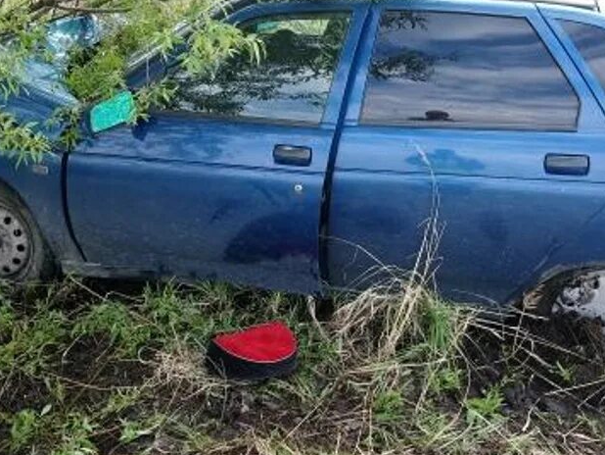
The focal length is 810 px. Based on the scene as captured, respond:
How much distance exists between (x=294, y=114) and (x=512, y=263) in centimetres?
100

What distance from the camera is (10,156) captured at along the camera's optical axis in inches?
125

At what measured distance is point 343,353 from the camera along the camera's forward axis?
3.15 m

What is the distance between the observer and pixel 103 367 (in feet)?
10.3

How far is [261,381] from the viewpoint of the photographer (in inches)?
121

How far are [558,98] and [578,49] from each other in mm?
189

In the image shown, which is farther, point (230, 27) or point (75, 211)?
point (75, 211)

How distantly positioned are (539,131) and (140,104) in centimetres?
151

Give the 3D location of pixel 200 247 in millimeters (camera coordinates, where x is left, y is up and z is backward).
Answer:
(416, -80, -3281)

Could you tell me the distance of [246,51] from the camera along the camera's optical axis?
3146 mm

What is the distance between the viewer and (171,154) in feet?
10.4

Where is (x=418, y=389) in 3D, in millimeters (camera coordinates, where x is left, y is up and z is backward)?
(-432, -603, -3076)

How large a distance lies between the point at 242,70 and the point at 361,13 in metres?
0.52

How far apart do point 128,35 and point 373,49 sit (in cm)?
102

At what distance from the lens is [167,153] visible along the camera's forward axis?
3160 millimetres

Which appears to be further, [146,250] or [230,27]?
[146,250]

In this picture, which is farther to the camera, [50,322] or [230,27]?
[50,322]

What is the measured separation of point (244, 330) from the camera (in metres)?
3.18

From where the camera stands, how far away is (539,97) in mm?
2969

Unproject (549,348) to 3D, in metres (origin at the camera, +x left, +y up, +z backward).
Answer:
(-0.98, -0.48, -3.27)

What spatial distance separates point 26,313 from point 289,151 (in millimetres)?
1360
